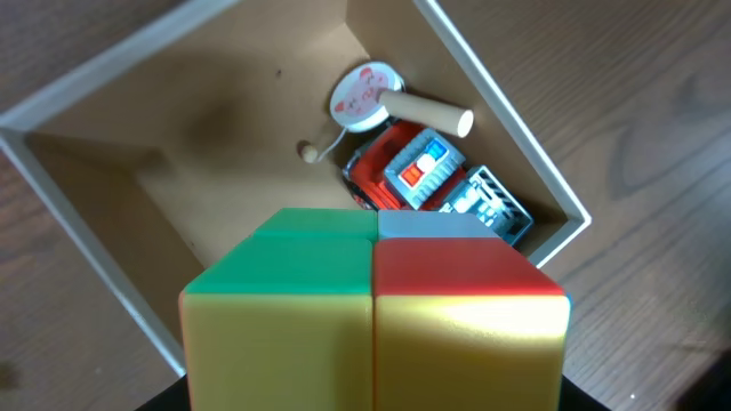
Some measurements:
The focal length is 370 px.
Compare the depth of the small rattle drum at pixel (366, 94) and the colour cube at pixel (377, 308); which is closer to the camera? Should be the colour cube.
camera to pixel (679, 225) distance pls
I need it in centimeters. 29.5 cm, roughly.
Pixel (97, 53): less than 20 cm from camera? Nope
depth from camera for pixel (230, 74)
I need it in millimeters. Around 226 mm.
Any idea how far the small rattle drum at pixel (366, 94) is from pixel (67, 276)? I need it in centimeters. ~22.4 cm
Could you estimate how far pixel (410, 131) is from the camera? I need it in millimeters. Maybe 217 mm.
